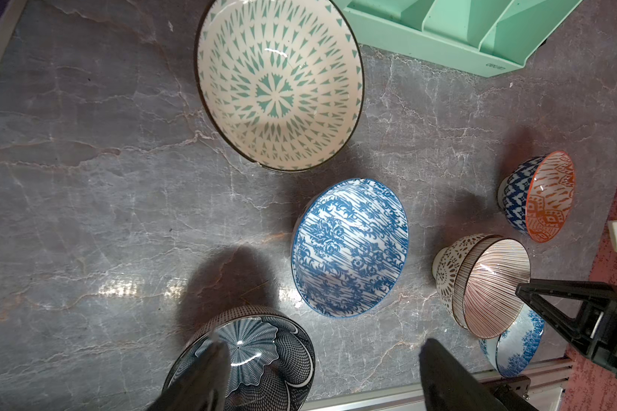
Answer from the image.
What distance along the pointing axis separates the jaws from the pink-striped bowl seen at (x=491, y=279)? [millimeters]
192 millimeters
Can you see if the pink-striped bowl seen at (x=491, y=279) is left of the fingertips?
no
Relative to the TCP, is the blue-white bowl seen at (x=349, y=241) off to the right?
yes
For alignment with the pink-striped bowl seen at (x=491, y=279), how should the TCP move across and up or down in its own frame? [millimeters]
right 219 millimeters / down 135 millimeters
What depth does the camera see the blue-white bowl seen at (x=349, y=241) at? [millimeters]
269 millimeters
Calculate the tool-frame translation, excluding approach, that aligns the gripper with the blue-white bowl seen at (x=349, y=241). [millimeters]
right 28 millimeters / down 62 millimeters
